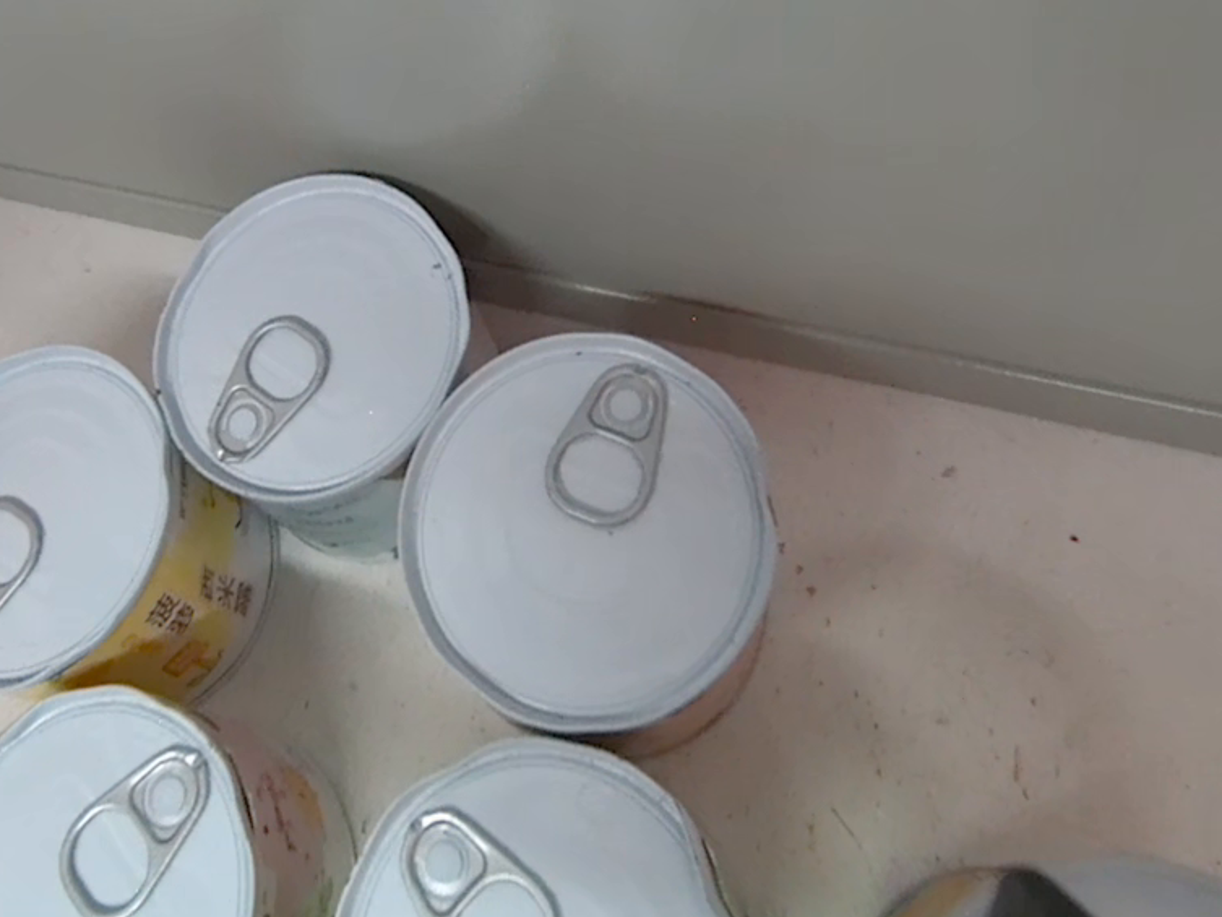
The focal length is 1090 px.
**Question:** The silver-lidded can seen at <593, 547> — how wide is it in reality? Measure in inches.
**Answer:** About 2.9 inches.

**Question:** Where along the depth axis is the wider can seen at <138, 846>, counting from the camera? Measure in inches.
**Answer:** About 8.4 inches.

